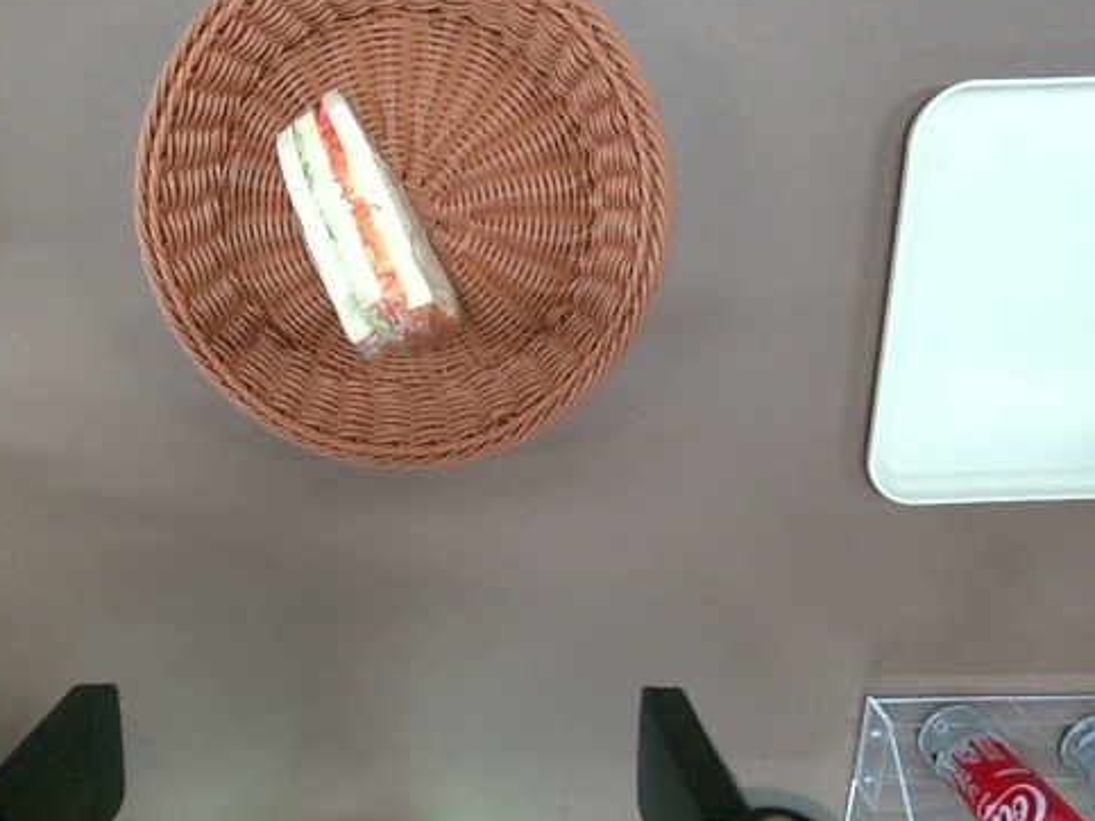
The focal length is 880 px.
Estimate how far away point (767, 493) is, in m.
0.592
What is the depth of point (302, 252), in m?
0.526
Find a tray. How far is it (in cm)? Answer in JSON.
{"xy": [1037, 295], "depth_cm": 54.8}
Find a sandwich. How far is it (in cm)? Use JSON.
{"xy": [368, 227], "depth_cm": 44.0}
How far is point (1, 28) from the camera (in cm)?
50.2
